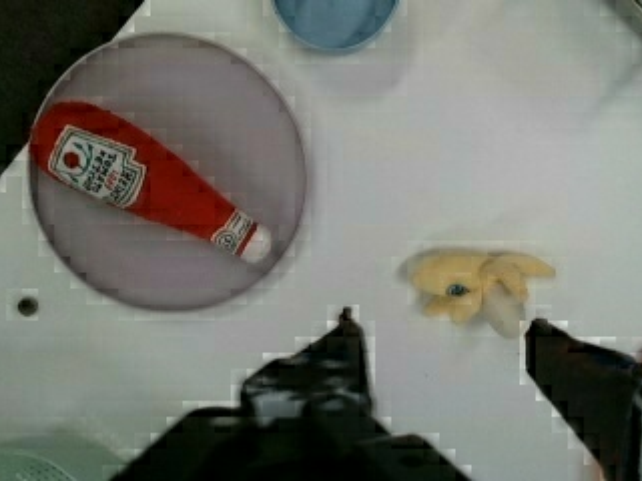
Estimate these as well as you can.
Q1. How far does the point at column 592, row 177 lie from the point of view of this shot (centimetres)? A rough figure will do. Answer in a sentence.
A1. The distance between the lens and the point at column 592, row 177 is 57 centimetres.

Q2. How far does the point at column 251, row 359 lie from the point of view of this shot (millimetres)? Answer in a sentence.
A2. From the viewpoint of this photo, the point at column 251, row 359 is 567 millimetres away.

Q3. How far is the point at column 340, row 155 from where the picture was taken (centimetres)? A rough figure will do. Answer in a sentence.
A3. Relative to the camera, the point at column 340, row 155 sits at a depth of 56 centimetres.

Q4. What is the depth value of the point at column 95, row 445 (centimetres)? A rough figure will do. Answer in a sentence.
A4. The camera sees the point at column 95, row 445 at a depth of 56 centimetres.

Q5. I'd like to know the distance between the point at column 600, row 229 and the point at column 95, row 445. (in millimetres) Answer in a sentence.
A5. The segment joining the point at column 600, row 229 and the point at column 95, row 445 has a length of 502 millimetres.

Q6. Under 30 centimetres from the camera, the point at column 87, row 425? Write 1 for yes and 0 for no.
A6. 0

